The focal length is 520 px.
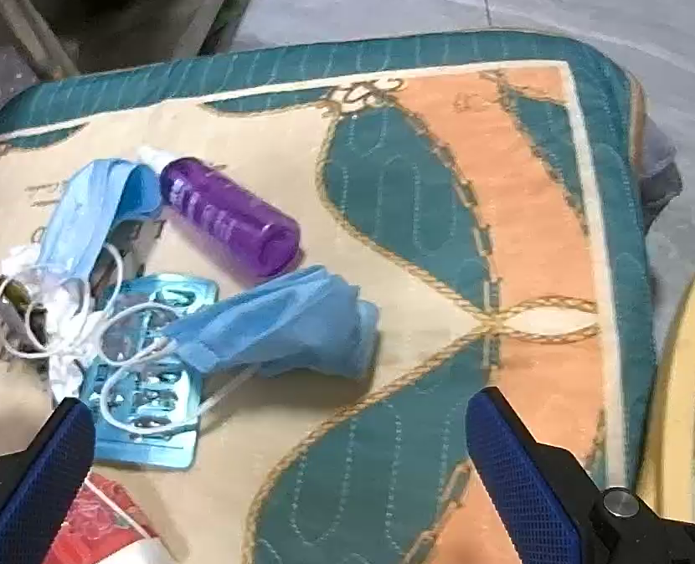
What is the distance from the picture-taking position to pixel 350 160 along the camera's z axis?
0.274 m

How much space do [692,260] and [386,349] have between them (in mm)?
409

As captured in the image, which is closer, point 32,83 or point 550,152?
point 550,152

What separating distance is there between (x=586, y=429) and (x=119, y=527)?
7.24 inches

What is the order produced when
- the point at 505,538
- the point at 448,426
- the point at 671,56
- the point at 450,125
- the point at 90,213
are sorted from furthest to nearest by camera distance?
the point at 671,56, the point at 450,125, the point at 90,213, the point at 448,426, the point at 505,538

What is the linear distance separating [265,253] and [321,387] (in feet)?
0.219

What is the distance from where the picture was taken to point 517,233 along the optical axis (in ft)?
0.757

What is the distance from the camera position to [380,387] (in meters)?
0.210

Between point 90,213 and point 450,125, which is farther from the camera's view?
point 450,125

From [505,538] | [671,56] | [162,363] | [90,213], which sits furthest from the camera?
[671,56]

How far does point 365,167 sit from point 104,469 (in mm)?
200

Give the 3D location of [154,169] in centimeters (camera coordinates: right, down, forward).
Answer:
(-10.9, -6.4, 27.5)

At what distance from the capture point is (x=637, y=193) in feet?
0.776

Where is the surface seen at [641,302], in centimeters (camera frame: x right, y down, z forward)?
(13.0, 1.0, 20.2)

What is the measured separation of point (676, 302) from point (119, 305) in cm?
47.4

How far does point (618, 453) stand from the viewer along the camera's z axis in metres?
0.173

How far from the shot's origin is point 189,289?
0.816 feet

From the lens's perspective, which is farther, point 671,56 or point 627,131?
point 671,56

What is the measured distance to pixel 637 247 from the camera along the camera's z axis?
21.5cm

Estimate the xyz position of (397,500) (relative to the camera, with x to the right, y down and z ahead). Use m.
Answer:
(0.021, 0.083, 0.185)

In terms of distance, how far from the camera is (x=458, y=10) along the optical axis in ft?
2.282

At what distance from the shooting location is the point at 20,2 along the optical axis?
1.056 feet

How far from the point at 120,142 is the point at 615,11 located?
73.2cm
